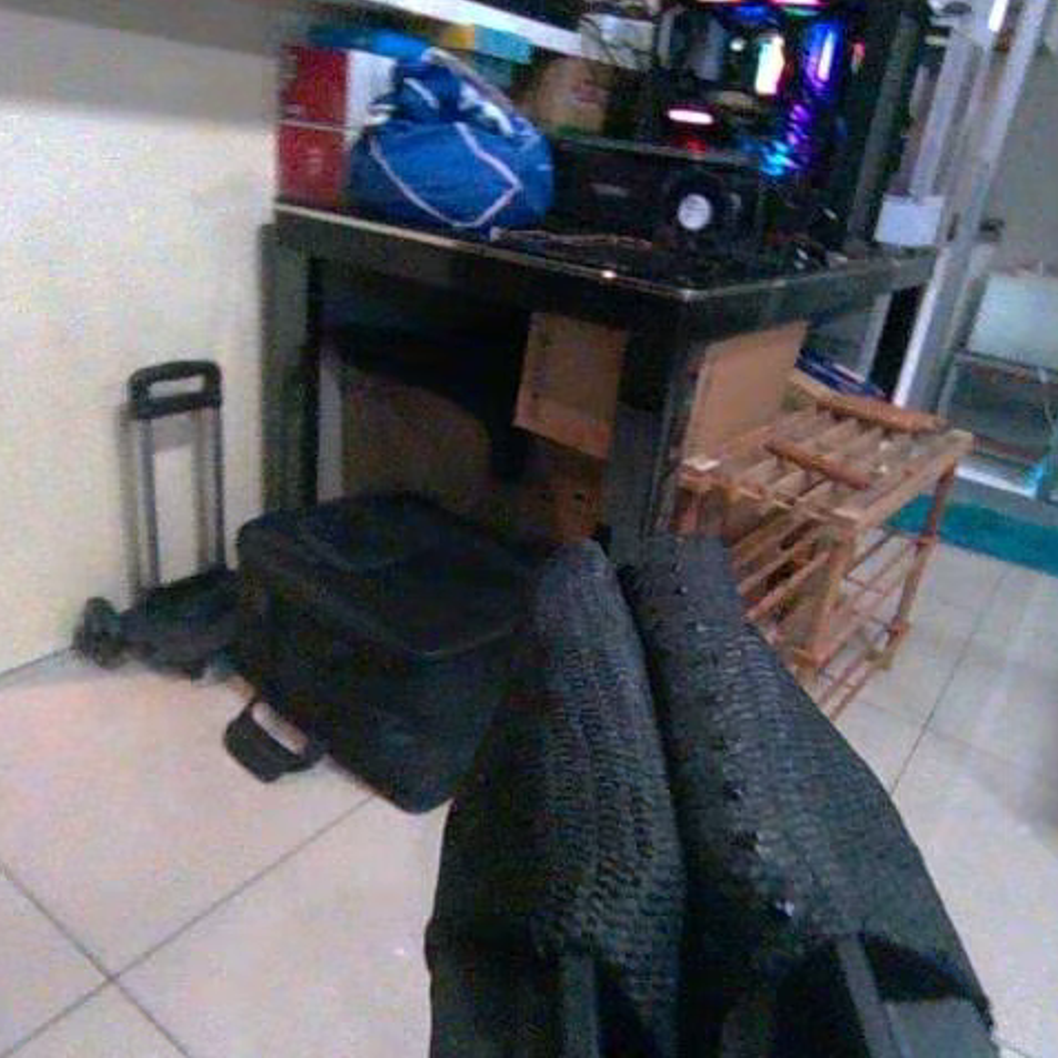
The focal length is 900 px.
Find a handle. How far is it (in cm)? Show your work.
Location: (149, 404)
Edge pixels: (128, 397), (220, 379)
Size in the image = √((220 - 128)² + (397 - 379)²) = 94 px
True size ≈ 13.5 cm
Depth = focal length × true size / size in the image = 900 × 13.5 / 94 = 129.3 cm
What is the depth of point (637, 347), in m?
1.053
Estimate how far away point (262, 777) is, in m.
1.093
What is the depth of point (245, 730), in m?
1.142
